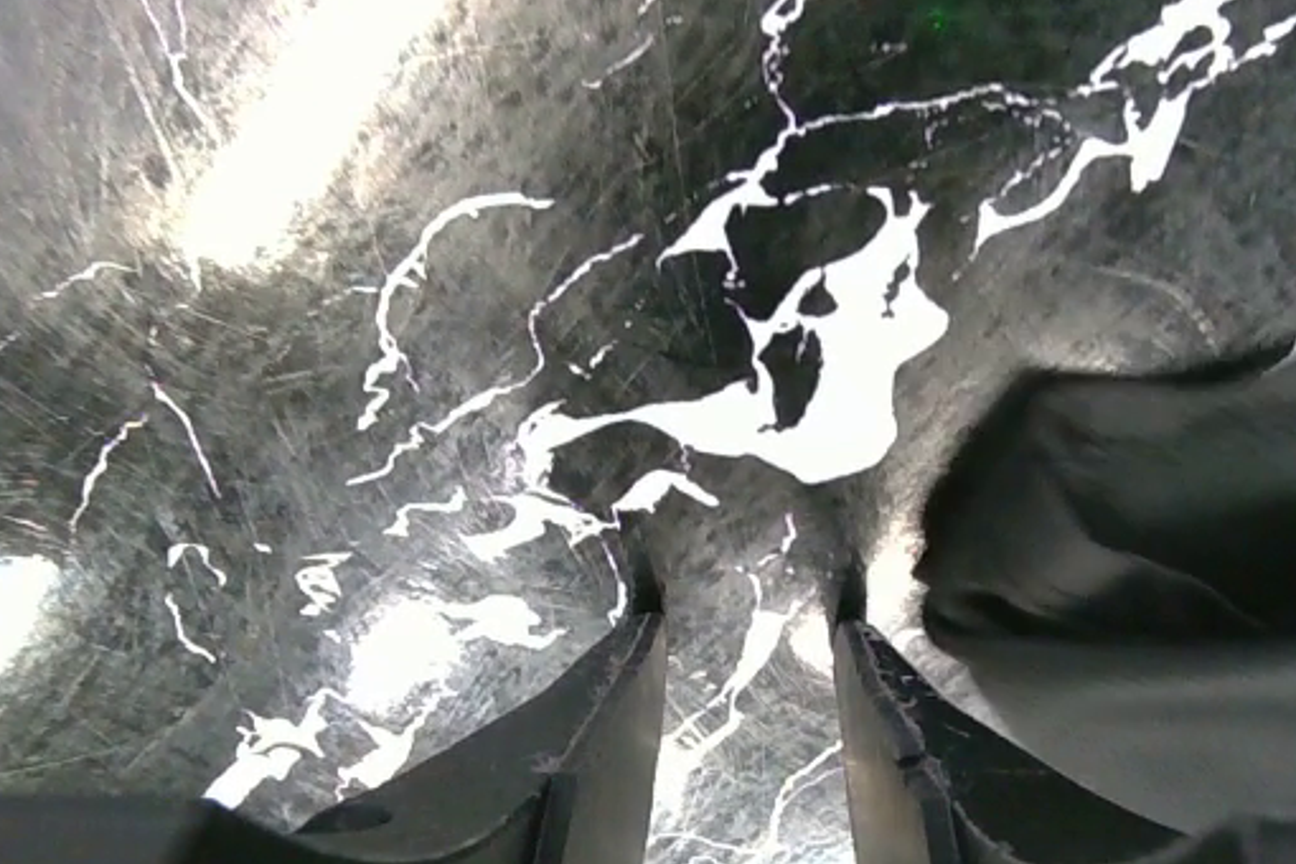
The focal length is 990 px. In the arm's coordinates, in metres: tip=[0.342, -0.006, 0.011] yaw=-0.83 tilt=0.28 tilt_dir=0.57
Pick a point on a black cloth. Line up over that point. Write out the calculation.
Black cloth: pixel (1254, 588)
Spot straight below the gripper: (745, 634)
Gap right in the picture ≈ 0.076 m
Gap up in the picture ≈ 0.010 m
Picture right, in the arm's axes = (cos(yaw), sin(yaw)) = (cos(-0.83), sin(-0.83)) = (0.675, -0.738)
Picture up, in the arm's axes = (-sin(yaw), cos(yaw)) = (0.738, 0.675)
Move = gap right × picture right + gap up × picture up = 0.076 × (0.675, -0.738) + 0.010 × (0.738, 0.675) = (0.059, -0.049) m
Target = tip + move = (0.342, -0.006) + (0.059, -0.049) = (0.401, -0.055) m
Length of the move = √(0.059² + (-0.049)²) = 0.077 m
Lined up before the move (within 0.02 m)? 0.077 ≥ 0.02, so no
